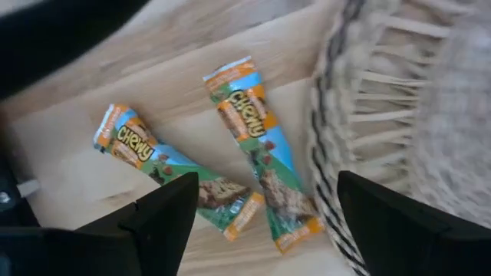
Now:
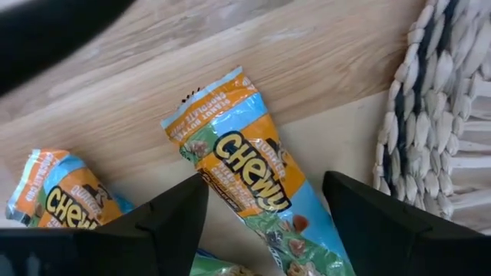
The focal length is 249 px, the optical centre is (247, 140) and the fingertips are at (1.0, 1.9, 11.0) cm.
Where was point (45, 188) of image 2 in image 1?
[116, 127]
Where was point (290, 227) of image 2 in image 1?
[263, 146]
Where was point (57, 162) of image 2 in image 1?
[122, 113]
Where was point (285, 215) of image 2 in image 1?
[262, 139]
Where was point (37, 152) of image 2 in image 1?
[112, 107]
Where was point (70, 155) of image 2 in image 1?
[129, 110]
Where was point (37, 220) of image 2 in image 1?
[111, 146]
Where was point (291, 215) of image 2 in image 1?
[265, 140]
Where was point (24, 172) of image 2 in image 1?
[103, 120]
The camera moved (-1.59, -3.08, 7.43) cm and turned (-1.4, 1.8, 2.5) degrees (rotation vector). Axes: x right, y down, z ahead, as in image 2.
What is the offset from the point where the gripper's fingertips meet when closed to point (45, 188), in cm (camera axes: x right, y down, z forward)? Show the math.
Same point in image 1: (116, 127)
Lens distortion: small
Corrected for the turn = (116, 127) rotated by (1.4, -1.8, -2.5) degrees = (105, 127)
Parallax in y = 127 - 188 = -61 px
Pixels from centre = 127 - 140 = -13 px
Depth = (focal length * move down - pixels from centre * move ahead) / parallax = (249 * (-3.08) - (-13) * 7.43) / (-61) = (-766.92 - (-96.59)) / (-61) = -670.33 / (-61) = 11.0 cm
Right of the camera = (x - centre x) * depth / focal length = (45 - 247) * 11.0 / 249 = -8.9 cm
Down from the camera = (y - centre y) * depth / focal length = (188 - 140) * 11.0 / 249 = 2.1 cm
Offset = (right, down, depth) - fingertips = (-8.9, 2.1, 11.0) - (1.0, 1.9, 11.0) = (-9.9, 0.2, 0.0) cm
Would closing now pinch that exact spot? no
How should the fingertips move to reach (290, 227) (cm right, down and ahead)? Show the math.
Same point in image 1: (263, 146)
Lens distortion: small
Corrected for the turn = (263, 146) rotated by (1.4, -1.8, -2.5) degrees = (255, 139)
Parallax in y = 139 - 227 = -88 px
Pixels from centre = 139 - 140 = -1 px
Depth = (focal length * move down - pixels from centre * move ahead) / parallax = (249 * (-3.08) - (-1) * 7.43) / (-88) = (-766.92 - (-7.43)) / (-88) = -759.49 / (-88) = 8.6 cm
Right of the camera = (x - centre x) * depth / focal length = (290 - 247) * 8.6 / 249 = 1.5 cm
Down from the camera = (y - centre y) * depth / focal length = (227 - 140) * 8.6 / 249 = 3.0 cm
Offset = (right, down, depth) - fingertips = (1.5, 3.0, 8.6) - (1.0, 1.9, 11.0) = (0.5, 1.1, -2.4) cm
Would closing now pinch that exact spot? maybe
